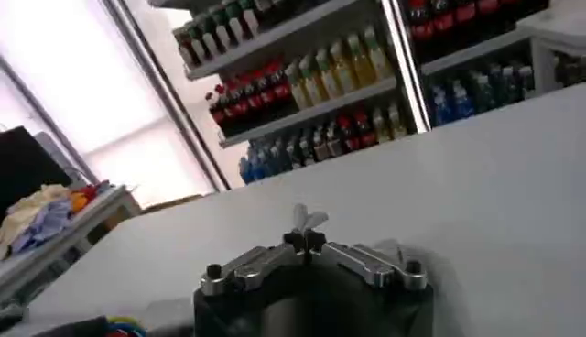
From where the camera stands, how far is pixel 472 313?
24.5 cm

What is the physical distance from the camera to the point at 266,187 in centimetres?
63.5

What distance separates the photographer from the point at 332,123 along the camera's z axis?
1482 mm

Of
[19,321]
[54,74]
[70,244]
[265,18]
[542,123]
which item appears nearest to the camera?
[542,123]

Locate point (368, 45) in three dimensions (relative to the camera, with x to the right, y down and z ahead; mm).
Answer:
(285, -508, 1191)

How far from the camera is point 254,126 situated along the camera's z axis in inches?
57.14

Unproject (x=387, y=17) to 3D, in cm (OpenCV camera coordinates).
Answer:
(30.6, -52.3, 100.9)

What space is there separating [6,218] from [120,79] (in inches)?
58.00

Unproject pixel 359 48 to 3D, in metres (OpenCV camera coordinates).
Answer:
(0.250, -0.496, 1.197)

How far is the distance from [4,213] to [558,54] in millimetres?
2145

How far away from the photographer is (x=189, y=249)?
545 millimetres

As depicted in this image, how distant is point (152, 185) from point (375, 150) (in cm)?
258.2

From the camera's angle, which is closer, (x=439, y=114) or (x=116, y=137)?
(x=439, y=114)

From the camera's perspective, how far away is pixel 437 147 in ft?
1.587

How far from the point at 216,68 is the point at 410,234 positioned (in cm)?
127.3

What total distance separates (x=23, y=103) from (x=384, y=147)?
10.478ft

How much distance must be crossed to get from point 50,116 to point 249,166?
2.163m

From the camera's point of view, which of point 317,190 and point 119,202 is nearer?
point 317,190

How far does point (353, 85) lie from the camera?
1.263 meters

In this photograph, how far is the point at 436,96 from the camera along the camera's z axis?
1258 millimetres

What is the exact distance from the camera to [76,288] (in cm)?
61.4

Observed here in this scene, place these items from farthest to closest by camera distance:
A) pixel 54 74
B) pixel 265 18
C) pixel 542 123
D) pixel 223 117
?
pixel 54 74
pixel 223 117
pixel 265 18
pixel 542 123

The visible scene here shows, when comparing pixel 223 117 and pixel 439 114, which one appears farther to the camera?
pixel 223 117
